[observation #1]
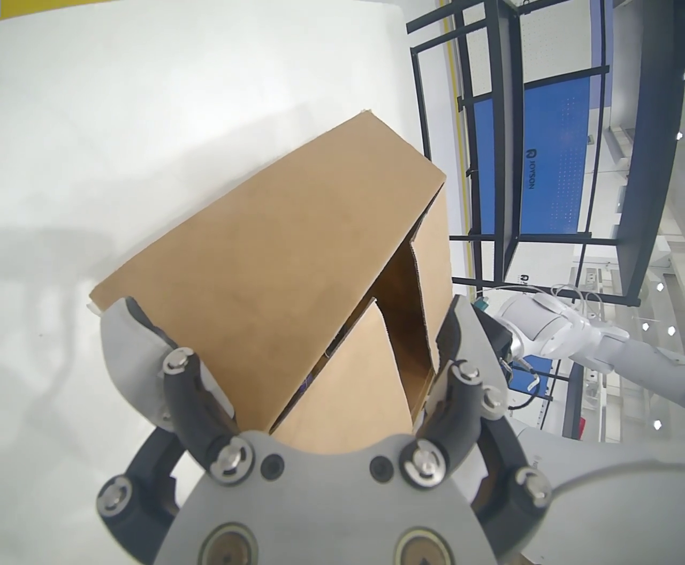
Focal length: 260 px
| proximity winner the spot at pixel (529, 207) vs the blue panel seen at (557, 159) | The blue panel seen at (557, 159) |
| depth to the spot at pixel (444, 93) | 2.18 meters |
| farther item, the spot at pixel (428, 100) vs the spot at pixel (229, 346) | The spot at pixel (428, 100) |
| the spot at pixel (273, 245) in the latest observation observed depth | 0.17 meters |
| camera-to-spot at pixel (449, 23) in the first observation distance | 2.02 meters |
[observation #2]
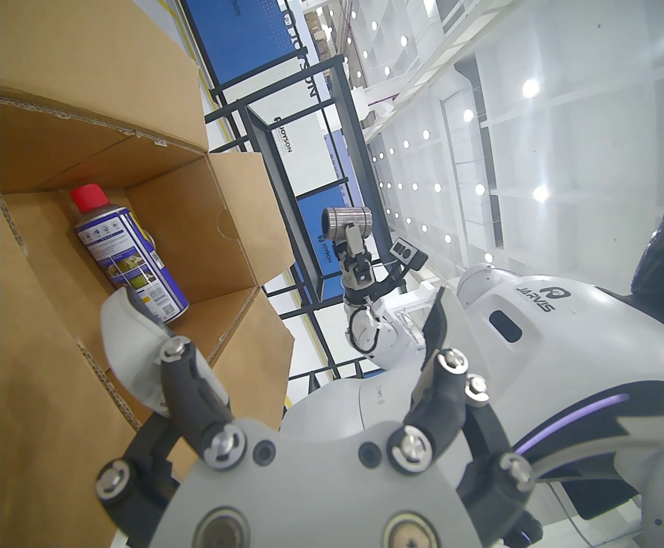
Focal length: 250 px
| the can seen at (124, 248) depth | 0.29 meters |
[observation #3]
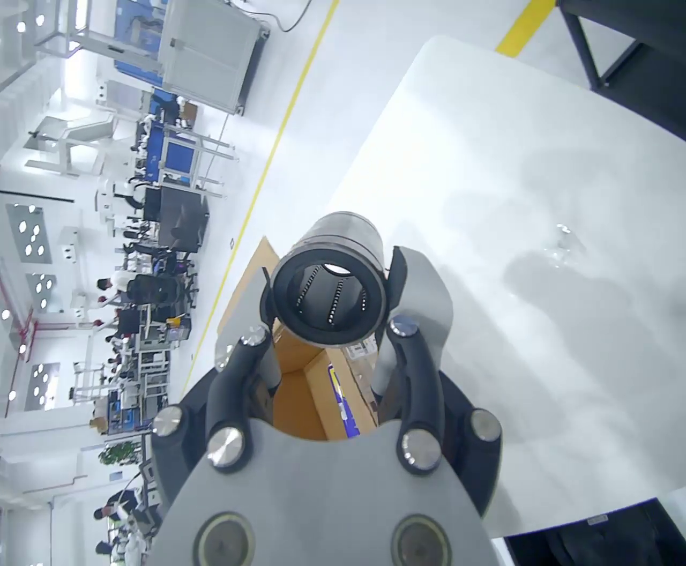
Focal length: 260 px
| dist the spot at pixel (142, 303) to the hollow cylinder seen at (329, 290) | 4.65 meters |
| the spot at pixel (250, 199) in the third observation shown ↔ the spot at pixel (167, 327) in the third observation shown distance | 2.89 meters |
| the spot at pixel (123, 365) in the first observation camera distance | 0.08 meters |
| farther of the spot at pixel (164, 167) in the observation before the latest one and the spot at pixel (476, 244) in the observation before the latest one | The spot at pixel (476, 244) in the observation before the latest one |
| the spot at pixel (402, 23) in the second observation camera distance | 4.46 meters |
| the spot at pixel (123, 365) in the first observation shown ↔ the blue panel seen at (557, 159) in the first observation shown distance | 3.21 meters |
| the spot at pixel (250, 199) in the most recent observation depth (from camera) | 2.80 meters |
